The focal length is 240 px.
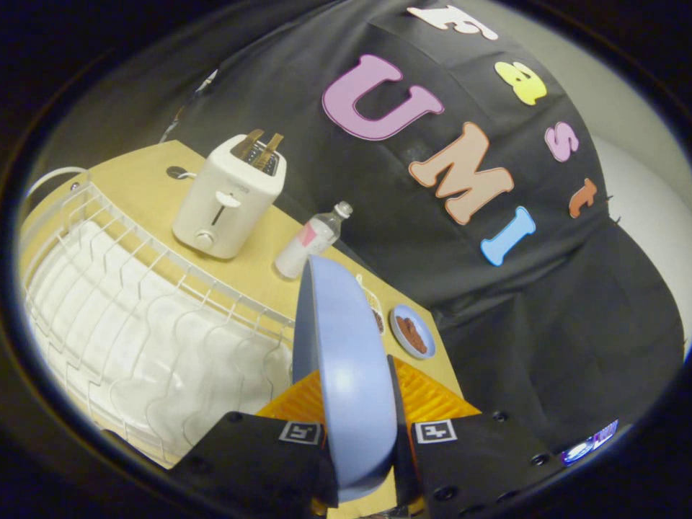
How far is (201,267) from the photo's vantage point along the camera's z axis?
0.324m

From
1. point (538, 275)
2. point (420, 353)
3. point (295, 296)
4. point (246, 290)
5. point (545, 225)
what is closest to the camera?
point (246, 290)

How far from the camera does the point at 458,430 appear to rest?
5.3 cm

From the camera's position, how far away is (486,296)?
3.407 ft

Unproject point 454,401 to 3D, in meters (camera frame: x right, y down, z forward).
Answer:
(0.045, 0.070, 0.076)

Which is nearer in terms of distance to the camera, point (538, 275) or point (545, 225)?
point (545, 225)

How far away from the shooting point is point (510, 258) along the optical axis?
939 millimetres

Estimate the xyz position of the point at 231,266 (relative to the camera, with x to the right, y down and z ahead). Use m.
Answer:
(-0.204, 0.012, 0.383)

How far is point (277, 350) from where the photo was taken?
0.299 metres

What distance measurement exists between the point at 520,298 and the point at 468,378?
1.859 ft

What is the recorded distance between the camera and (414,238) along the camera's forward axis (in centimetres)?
89.1

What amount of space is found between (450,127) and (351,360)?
0.841 metres

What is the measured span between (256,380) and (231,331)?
79 mm

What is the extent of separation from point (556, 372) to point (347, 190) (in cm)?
127.7

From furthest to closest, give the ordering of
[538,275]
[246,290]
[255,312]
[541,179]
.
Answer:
[538,275] > [541,179] > [246,290] > [255,312]

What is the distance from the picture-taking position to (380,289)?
2.501 feet

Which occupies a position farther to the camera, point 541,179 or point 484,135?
point 541,179

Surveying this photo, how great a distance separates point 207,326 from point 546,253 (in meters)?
1.359

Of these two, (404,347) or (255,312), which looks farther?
(404,347)

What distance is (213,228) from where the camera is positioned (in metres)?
0.300

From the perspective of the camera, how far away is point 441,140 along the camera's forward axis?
0.651 metres

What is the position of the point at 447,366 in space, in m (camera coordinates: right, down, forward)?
(0.337, 0.419, 0.672)

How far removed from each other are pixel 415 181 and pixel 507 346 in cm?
98.5
